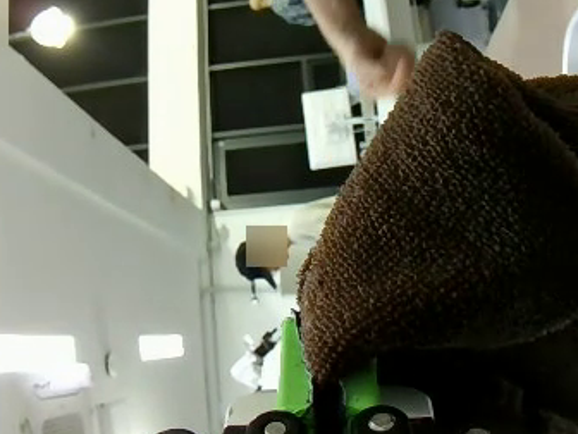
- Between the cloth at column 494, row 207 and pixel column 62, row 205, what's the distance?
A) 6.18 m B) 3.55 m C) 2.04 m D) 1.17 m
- B
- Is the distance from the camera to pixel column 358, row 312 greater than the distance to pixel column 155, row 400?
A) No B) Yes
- A
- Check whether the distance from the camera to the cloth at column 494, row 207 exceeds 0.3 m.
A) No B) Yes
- A
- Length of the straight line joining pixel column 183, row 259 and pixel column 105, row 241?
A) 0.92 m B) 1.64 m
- B
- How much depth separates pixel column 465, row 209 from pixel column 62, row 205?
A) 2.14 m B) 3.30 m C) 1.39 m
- B
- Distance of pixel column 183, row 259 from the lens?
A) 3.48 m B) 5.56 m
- B
